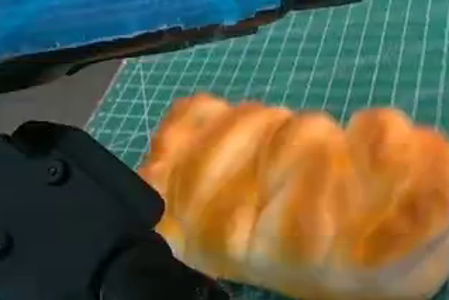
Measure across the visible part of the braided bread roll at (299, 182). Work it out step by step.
True size ≈ 5.8 cm
Edge pixels: (291, 296), (305, 113)
Apparent size = √((305 - 291)² + (296 - 113)²) = 184 px
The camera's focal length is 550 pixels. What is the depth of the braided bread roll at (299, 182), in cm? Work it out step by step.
Depth = focal length · true size / apparent size = 550 · 5.8 / 184 = 17.3 cm
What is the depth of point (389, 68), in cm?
24.4
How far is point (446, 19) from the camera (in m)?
0.256
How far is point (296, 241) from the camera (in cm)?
15.9
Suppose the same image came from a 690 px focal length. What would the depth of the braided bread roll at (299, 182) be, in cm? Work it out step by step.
Depth = focal length · true size / apparent size = 690 · 5.8 / 184 = 21.8 cm
